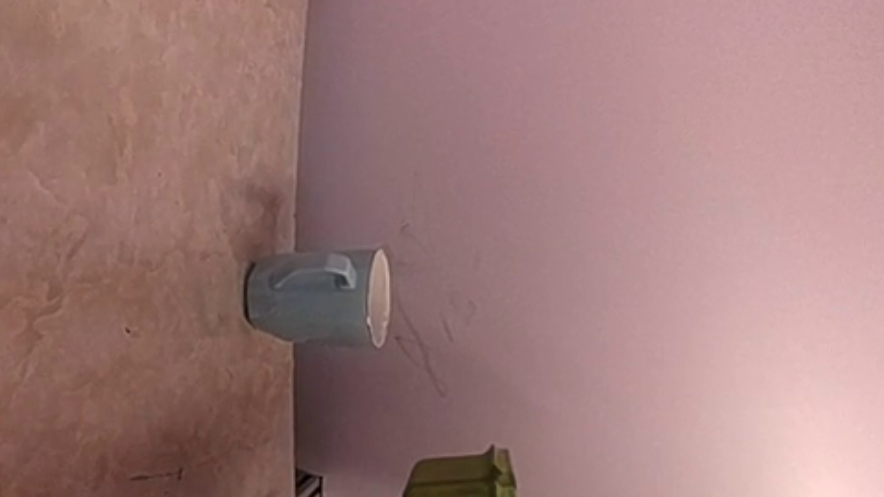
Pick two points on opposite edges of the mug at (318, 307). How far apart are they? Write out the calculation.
Real size ≈ 7.5 cm
Opposite edges: (318, 252), (318, 342)
Apparent size = 342 - 252 = 90 px
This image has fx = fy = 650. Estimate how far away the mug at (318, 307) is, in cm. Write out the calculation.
Depth = focal length · real size / apparent size = 650 · 7.5 / 90 = 54.2 cm
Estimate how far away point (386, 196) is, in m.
0.733
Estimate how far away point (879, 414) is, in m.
0.657
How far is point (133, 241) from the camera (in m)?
0.364
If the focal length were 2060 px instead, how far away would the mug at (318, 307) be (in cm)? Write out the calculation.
Depth = focal length · real size / apparent size = 2060 · 7.5 / 90 = 171.7 cm
